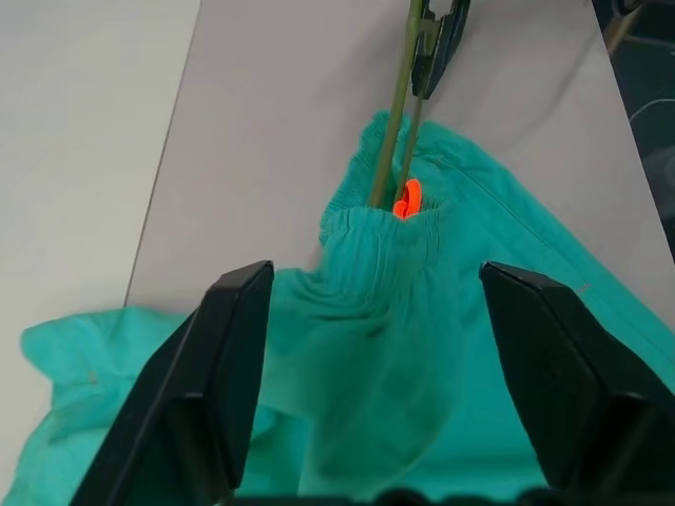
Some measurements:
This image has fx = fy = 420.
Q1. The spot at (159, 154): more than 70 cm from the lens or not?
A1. nope

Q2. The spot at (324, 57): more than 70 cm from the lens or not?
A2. nope

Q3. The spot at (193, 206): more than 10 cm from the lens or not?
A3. yep

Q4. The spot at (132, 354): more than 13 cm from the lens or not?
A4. yep

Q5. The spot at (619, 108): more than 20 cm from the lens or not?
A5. yep

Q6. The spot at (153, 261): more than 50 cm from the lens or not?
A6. nope

